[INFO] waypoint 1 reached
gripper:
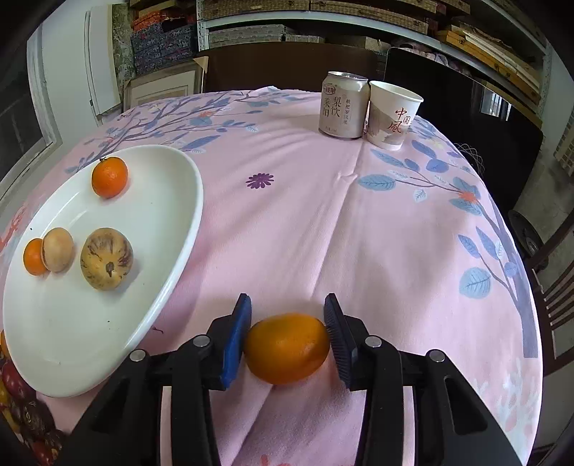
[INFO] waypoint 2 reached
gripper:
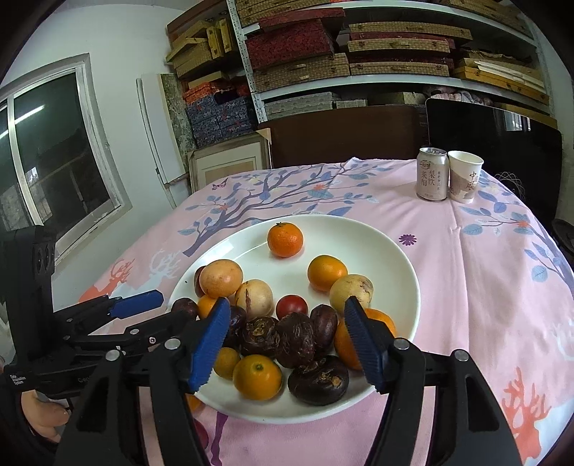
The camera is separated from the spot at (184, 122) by one hundred thirty-three centimetres.
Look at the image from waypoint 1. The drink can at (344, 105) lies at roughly twenty-three centimetres from the camera.
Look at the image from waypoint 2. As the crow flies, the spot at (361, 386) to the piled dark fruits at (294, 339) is six centimetres.
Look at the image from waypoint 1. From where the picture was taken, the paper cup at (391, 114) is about twenty-one centimetres away.
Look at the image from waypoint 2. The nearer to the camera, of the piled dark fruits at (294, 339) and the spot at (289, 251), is the piled dark fruits at (294, 339).
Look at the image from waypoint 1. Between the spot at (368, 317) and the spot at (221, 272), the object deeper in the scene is the spot at (221, 272).
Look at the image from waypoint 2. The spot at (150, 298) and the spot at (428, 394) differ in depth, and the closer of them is the spot at (428, 394).
